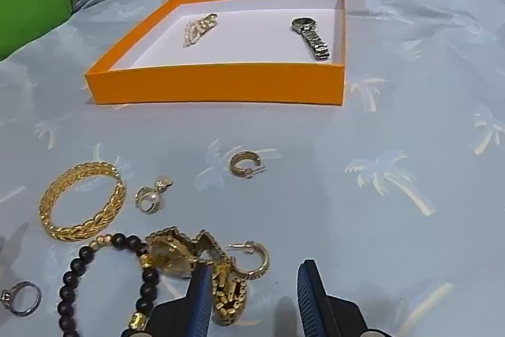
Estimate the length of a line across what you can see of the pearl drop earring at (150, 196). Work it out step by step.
Real size: about 2.3 cm
Edge pixels: (143, 213), (159, 177)
Size in pixels = sqrt((159 - 143)^2 + (213 - 177)^2) = 39 px
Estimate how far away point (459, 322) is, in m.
0.12
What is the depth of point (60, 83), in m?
0.33
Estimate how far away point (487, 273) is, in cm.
13.5
